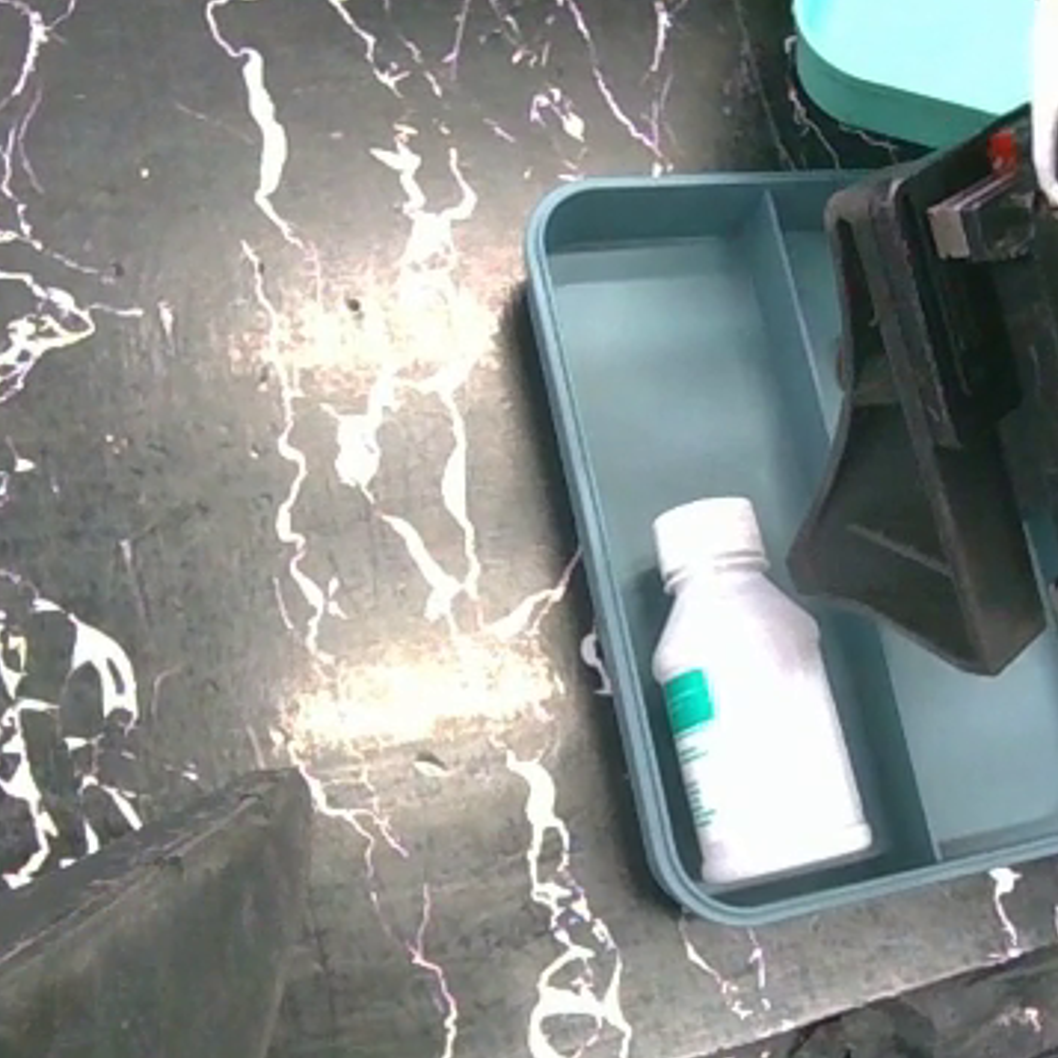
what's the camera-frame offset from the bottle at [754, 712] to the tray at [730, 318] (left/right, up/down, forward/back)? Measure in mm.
4 mm to the left; 120 mm up; 72 mm forward.
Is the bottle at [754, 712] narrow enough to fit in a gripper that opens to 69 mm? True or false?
True.
